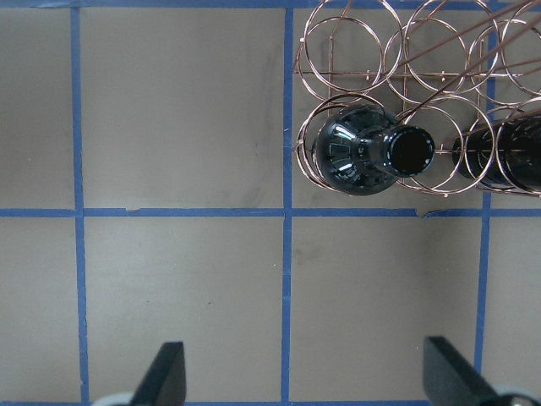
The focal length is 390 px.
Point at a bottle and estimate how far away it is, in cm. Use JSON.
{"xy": [363, 150], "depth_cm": 26.4}
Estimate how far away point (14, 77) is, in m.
0.445
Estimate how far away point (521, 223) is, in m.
0.469
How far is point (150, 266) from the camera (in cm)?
46.6
